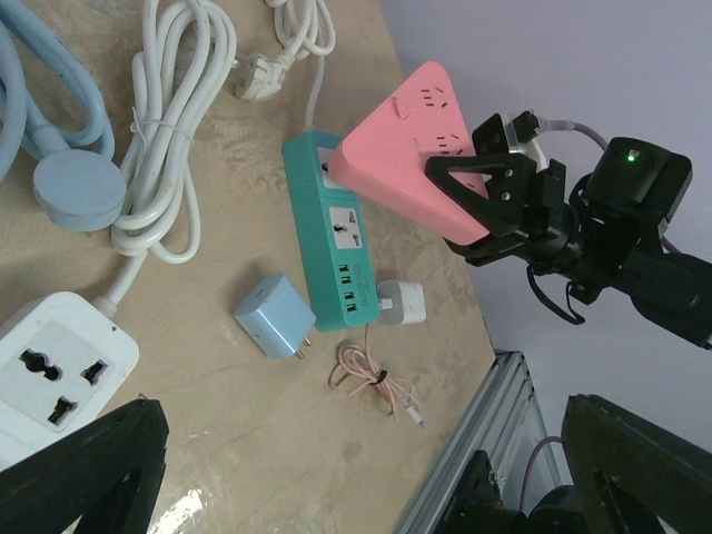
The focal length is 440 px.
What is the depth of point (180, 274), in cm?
26.4
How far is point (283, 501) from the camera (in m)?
0.290
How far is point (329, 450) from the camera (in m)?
0.333
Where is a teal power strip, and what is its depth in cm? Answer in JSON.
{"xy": [327, 210], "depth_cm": 34.0}
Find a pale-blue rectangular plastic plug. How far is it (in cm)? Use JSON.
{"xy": [273, 314], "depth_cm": 28.1}
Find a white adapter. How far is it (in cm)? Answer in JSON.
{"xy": [402, 299], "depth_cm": 40.5}
